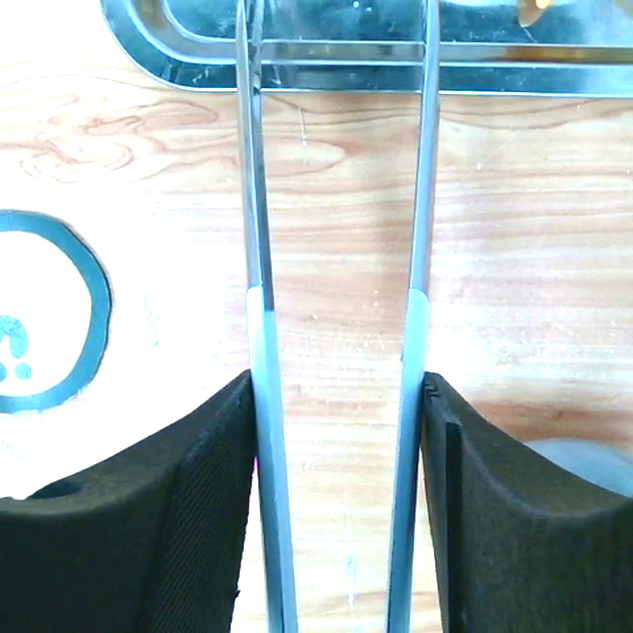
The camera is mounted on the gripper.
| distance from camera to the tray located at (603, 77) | 8 inches |
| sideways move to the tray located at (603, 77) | 4 inches to the right |
